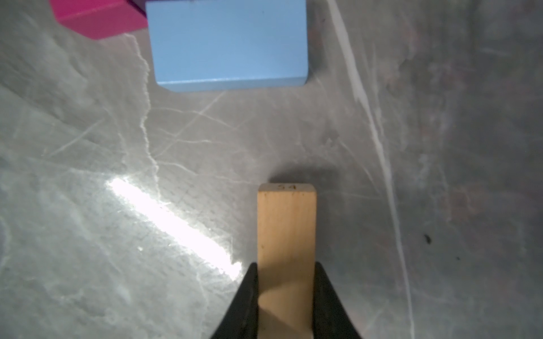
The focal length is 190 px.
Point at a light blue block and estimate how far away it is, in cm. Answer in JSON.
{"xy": [223, 44], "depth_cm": 7.3}
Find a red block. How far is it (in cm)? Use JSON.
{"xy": [99, 19], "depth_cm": 7.5}
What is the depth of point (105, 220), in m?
0.097
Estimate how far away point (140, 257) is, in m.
0.100
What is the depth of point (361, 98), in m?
0.093
